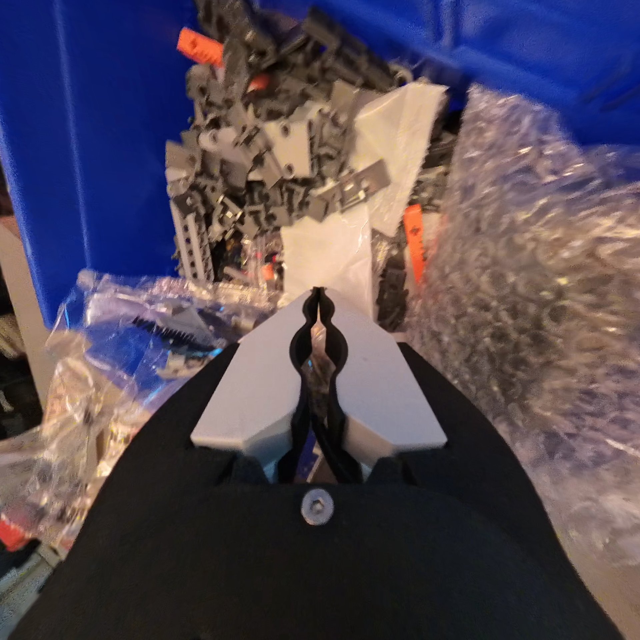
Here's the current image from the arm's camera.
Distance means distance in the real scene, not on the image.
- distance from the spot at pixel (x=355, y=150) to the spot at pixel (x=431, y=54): 0.041 meters
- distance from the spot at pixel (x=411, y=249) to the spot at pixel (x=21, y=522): 0.258 meters
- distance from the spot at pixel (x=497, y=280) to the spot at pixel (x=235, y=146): 0.135 meters
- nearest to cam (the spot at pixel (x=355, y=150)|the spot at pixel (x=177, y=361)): The spot at pixel (x=355, y=150)
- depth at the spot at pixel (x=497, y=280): 0.088 meters
